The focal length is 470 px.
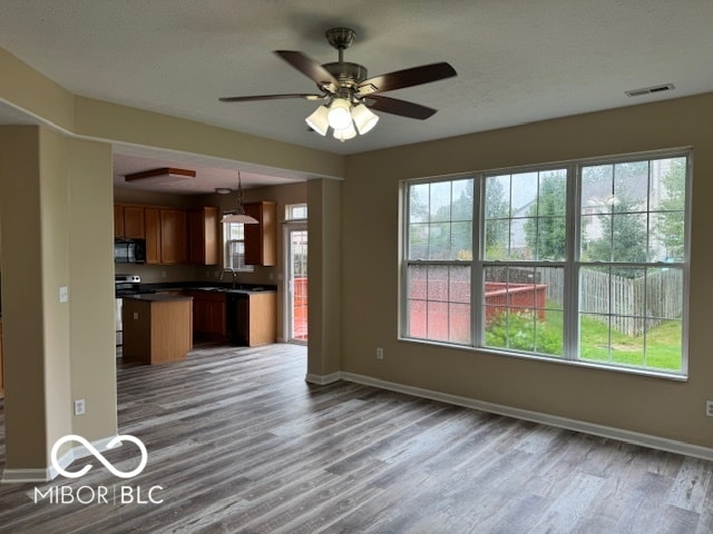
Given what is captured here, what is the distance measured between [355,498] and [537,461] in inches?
54.5

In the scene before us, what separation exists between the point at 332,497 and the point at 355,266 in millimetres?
2891

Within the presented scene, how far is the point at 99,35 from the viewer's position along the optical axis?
2.39 metres

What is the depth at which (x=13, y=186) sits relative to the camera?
3.01 m

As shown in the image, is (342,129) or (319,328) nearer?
(342,129)

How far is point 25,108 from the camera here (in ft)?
8.95

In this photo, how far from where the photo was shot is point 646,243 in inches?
144

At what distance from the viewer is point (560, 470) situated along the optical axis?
3236mm

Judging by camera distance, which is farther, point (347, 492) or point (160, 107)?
point (160, 107)

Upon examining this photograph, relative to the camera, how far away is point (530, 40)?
247 centimetres

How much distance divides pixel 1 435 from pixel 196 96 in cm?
311

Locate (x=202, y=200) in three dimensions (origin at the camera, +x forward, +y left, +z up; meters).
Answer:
(8.98, 2.92, 1.26)

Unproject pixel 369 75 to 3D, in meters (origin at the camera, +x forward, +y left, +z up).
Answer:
(2.97, -0.08, 1.20)

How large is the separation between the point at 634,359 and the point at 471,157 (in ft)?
7.26

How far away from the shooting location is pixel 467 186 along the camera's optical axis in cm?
462

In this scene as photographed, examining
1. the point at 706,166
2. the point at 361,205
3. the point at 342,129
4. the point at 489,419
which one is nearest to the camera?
the point at 342,129

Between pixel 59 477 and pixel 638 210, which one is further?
pixel 638 210

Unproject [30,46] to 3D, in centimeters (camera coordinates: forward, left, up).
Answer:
(252, 173, 117)

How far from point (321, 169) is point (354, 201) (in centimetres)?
53

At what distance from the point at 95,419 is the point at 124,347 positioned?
11.2 ft

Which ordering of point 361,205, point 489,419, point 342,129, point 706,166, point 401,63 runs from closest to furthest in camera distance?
point 342,129
point 401,63
point 706,166
point 489,419
point 361,205

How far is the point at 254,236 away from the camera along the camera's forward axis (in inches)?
307

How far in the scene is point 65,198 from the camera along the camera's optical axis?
330 cm
